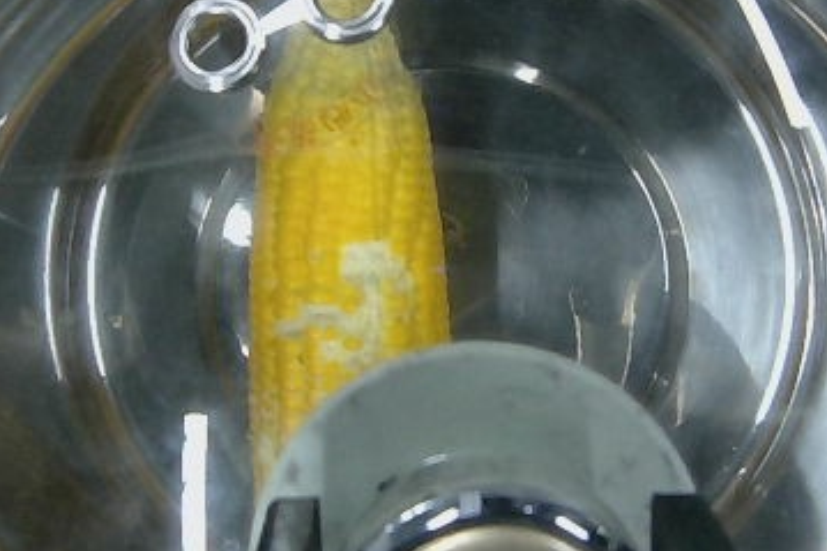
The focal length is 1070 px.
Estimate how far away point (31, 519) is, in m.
0.233
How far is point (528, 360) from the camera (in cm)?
16.1
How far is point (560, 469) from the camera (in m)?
0.149
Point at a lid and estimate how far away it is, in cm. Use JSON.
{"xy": [715, 174], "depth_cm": 25.9}
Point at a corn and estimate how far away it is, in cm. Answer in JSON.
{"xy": [346, 224], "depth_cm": 23.9}
